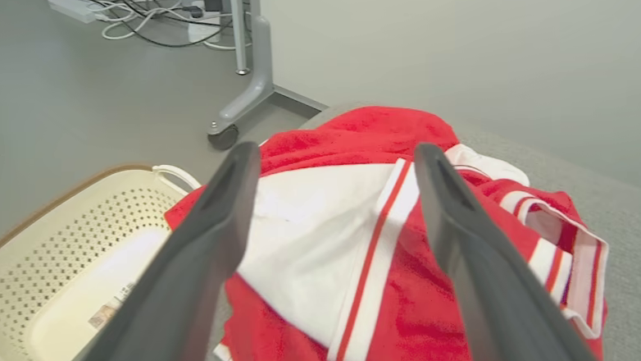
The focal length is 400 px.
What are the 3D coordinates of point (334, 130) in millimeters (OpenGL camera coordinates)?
(13, 46, -358)

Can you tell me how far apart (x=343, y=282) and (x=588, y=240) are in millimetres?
177

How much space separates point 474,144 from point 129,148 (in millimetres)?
882

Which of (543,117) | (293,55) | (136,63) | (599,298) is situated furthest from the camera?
(136,63)

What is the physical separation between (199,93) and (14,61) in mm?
635

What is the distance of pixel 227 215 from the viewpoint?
0.275 feet

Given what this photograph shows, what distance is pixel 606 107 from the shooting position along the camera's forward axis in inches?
22.86

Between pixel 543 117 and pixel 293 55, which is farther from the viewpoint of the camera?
pixel 293 55

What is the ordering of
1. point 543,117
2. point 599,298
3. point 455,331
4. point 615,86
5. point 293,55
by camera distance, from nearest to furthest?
point 455,331, point 599,298, point 615,86, point 543,117, point 293,55

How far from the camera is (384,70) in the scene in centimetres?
77.9

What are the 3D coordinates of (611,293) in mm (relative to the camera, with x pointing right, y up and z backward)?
(212, -83, -285)

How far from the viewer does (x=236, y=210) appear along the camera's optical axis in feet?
0.284

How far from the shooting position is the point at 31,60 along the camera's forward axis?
4.173 ft

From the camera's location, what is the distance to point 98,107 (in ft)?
3.693

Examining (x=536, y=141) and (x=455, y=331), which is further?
(x=536, y=141)

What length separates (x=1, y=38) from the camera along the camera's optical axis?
1.333m

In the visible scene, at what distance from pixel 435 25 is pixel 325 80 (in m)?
0.303

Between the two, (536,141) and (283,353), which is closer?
(283,353)

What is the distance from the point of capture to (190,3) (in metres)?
1.437

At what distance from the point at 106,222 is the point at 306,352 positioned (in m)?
0.576

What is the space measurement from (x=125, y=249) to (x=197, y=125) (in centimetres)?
42.6

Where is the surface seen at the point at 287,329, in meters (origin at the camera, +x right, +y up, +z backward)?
(-0.017, -0.078, -0.225)

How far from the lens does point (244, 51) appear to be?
3.564ft
